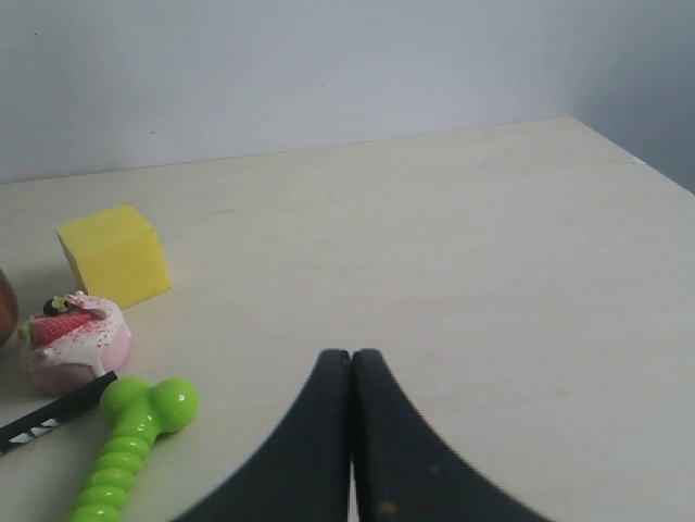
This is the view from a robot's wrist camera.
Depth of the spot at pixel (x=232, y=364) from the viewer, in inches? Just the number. 14.2
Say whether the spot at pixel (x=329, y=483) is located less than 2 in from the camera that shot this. no
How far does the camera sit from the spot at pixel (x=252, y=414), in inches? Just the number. 12.7
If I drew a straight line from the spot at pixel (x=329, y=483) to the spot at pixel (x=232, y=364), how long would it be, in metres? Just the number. 0.305
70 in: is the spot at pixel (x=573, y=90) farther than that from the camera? no
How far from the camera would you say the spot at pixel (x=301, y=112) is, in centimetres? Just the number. 65.2
